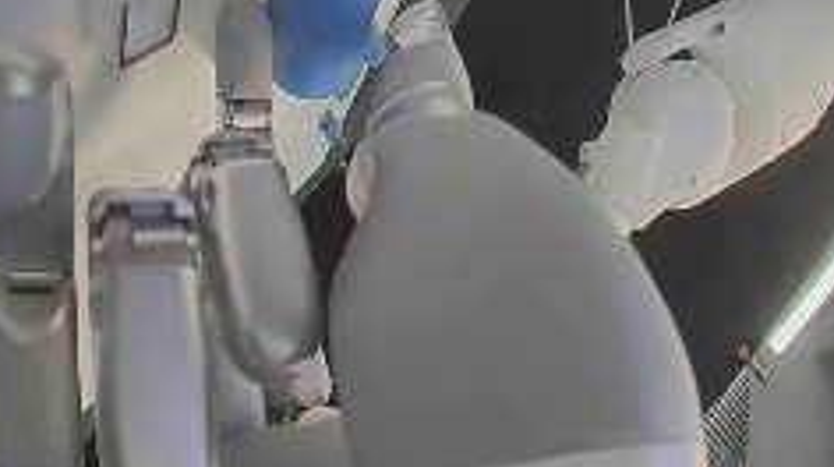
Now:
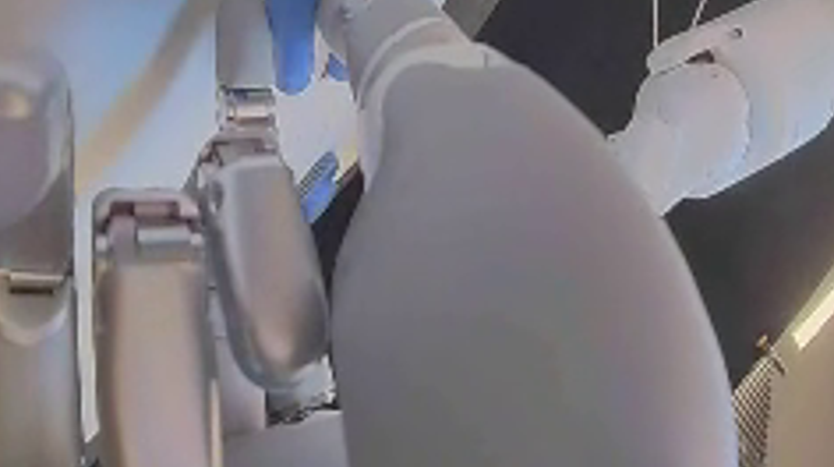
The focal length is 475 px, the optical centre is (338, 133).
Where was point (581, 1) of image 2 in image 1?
[551, 2]
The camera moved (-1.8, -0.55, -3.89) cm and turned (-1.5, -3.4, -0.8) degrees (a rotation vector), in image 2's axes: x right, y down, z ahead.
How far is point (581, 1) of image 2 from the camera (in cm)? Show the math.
Match in image 1: (551, 2)
Lens distortion: too large to triangulate
Estimated depth ~ 70.7 cm
